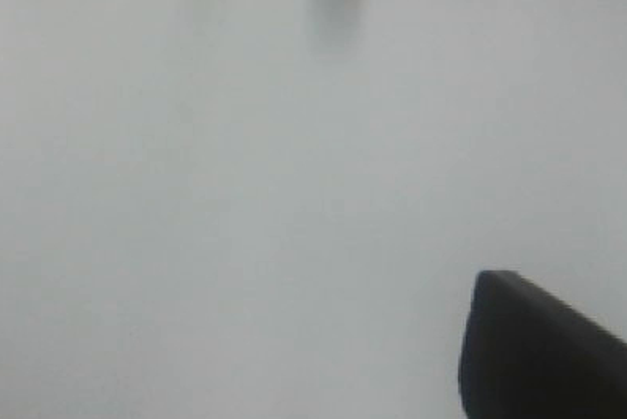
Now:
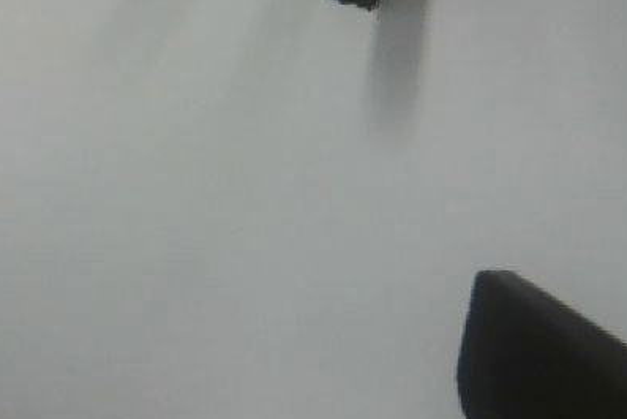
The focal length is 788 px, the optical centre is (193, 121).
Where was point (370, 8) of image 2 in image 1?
out of view
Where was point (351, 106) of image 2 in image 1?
[294, 19]
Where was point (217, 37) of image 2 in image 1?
out of view
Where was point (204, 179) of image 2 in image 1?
[151, 108]
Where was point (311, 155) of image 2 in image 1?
[257, 74]
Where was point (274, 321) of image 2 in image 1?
[229, 244]
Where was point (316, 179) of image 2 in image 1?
[263, 98]
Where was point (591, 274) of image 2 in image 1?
[534, 165]
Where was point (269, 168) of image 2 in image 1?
[215, 91]
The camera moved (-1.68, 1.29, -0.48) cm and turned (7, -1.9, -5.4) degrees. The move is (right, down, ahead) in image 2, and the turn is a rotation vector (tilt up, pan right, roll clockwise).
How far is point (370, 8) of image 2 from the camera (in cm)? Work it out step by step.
Match in image 1: out of view, so can't triangulate
Depth by eye ~ 54.3 cm
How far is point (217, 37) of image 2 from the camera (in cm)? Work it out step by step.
Match in image 1: out of view, so can't triangulate
Depth by eye ~ 52.2 cm
